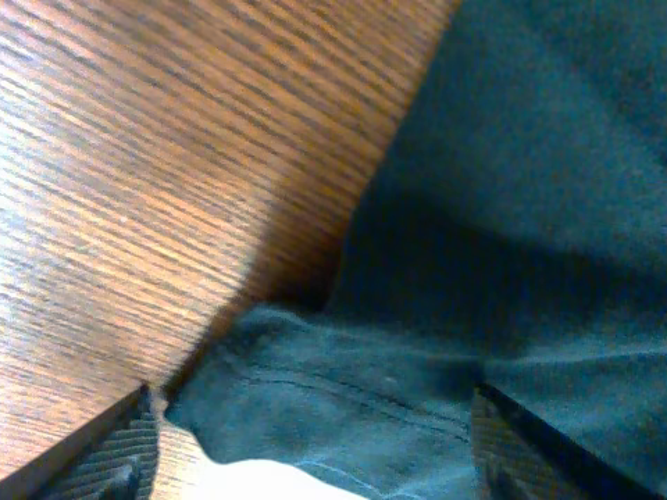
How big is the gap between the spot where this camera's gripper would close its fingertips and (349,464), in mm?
22

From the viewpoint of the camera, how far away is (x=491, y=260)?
84 millimetres

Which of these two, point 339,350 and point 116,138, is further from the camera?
point 339,350

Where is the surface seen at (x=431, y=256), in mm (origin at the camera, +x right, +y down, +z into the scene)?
(18, 1, 82)

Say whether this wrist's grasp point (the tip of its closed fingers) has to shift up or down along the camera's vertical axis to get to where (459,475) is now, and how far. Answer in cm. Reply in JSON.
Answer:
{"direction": "down", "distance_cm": 2.2}

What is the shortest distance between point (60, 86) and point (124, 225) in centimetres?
2.3

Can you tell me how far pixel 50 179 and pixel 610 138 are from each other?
0.298ft

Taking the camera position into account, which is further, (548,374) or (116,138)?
(548,374)

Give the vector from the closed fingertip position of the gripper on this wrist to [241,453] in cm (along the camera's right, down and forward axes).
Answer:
(-1.5, 1.0, 0.1)

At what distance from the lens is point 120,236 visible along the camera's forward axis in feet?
0.250

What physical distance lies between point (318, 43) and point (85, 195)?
44 millimetres

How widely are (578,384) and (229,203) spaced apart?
3.35 inches

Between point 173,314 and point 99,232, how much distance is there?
0.067ft

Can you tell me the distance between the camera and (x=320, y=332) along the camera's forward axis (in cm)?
8.4

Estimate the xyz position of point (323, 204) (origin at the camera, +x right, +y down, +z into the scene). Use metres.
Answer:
(-0.002, -0.008, 0.077)

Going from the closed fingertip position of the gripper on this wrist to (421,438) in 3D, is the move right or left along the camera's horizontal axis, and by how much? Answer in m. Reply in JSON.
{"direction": "right", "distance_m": 0.025}

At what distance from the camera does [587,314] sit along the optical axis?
88mm

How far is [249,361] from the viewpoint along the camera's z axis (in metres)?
0.085

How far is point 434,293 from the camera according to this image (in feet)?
0.275

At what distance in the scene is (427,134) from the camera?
72 mm

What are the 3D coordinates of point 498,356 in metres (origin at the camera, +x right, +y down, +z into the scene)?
(0.032, 0.021, 0.090)

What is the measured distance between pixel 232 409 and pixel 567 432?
80 millimetres

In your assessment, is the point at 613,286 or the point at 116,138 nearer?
the point at 116,138

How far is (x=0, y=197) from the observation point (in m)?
0.071

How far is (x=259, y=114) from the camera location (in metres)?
0.069
